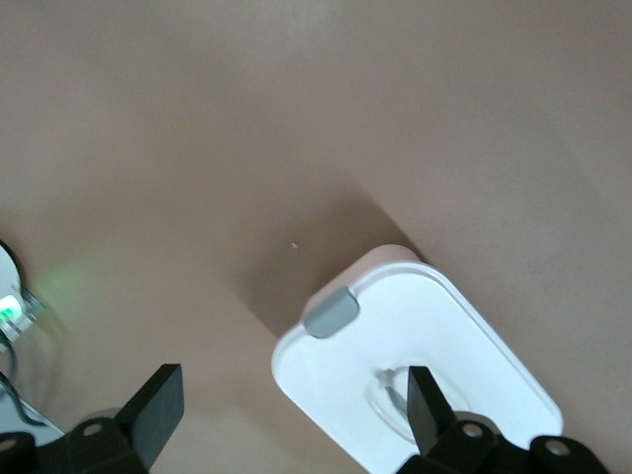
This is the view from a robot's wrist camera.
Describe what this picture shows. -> A white, rounded rectangular lid or container with a grey tab sits on a plain brownish surface, with black gripper fingers at the bottom and part of a device with a green light at the left edge.
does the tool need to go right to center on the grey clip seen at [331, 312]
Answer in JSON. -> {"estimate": true}
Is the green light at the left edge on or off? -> The green light is on.
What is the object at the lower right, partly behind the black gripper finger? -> It is a container with a white lid that has rounded corners and a grey tab.
